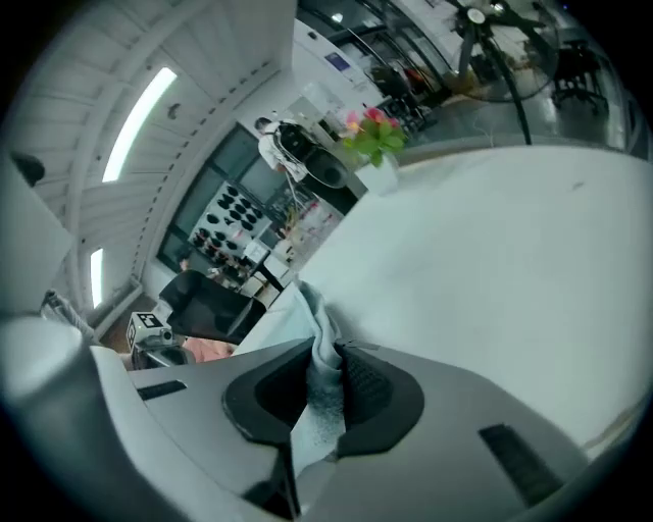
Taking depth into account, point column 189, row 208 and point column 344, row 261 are 3.91 m apart.
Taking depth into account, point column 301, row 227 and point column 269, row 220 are 0.87 m apart.
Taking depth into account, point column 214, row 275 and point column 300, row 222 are 2.46 m apart.
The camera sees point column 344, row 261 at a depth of 0.24 m.
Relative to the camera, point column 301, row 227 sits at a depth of 2.59 m.
